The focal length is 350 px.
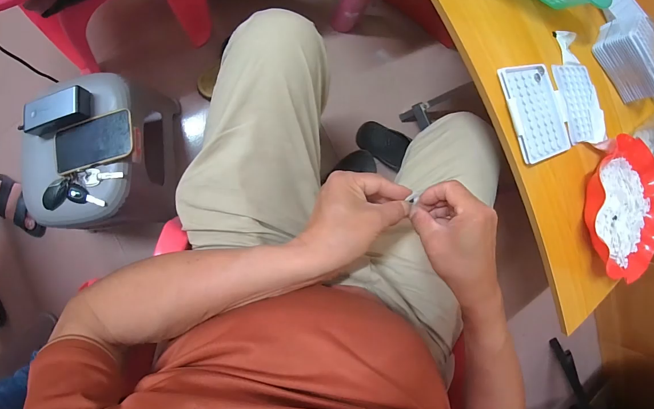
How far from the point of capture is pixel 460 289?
31.5 centimetres

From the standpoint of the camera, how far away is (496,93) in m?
0.395

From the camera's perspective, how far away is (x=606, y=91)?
17.77 inches

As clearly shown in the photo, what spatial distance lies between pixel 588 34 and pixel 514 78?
265mm

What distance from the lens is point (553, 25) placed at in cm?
43.1

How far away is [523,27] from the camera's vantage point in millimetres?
413

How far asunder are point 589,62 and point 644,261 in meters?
0.361

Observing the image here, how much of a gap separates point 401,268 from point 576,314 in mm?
310

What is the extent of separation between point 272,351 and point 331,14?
912 millimetres

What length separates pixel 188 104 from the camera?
0.810m

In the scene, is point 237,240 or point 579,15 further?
point 579,15

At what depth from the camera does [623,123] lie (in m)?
0.466

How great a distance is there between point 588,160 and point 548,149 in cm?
11.2

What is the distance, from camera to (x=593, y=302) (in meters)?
0.442

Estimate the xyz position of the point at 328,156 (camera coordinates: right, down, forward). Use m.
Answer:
(0.002, -0.121, 0.885)

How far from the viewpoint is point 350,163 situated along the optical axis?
0.882 m

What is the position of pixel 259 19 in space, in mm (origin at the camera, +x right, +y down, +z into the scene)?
(-91, -226, 386)

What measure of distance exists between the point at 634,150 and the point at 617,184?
7.2 centimetres

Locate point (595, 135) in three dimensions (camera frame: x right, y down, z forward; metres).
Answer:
(0.419, -0.112, 0.429)
